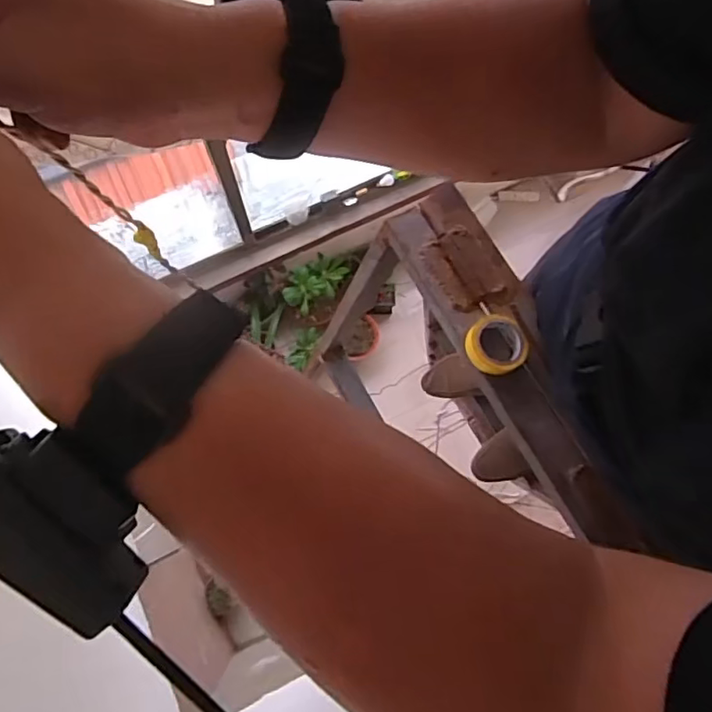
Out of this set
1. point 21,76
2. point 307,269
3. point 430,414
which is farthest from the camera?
point 430,414

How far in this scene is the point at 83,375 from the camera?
6.43 inches

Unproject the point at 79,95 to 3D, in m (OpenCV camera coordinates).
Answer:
(-0.107, -0.101, 0.207)

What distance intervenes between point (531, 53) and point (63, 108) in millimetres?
222

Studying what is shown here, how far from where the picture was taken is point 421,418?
2779 mm

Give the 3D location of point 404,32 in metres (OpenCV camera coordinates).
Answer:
(0.023, -0.155, 0.258)

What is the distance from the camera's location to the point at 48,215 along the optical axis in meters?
0.164

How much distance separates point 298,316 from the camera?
8.660 feet

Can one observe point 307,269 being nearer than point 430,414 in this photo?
Yes

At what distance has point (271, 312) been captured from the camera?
2.646 meters

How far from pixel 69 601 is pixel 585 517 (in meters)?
0.441

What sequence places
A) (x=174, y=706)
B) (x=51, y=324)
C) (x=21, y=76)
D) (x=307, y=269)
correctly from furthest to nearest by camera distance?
(x=307, y=269) > (x=174, y=706) > (x=21, y=76) > (x=51, y=324)

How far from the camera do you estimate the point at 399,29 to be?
0.257 metres

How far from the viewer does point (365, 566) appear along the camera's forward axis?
0.201 meters

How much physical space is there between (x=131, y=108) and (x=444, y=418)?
2660mm

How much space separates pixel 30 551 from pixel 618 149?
32.8 cm

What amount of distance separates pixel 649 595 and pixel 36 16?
0.288m

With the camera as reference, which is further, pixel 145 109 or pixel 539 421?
pixel 539 421

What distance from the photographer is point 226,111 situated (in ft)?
0.766

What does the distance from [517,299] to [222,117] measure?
1.215 feet

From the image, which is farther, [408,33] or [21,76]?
[408,33]

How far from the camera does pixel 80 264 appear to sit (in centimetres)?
16.6

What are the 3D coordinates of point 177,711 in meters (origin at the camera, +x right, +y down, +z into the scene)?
(-0.513, 1.011, 1.677)
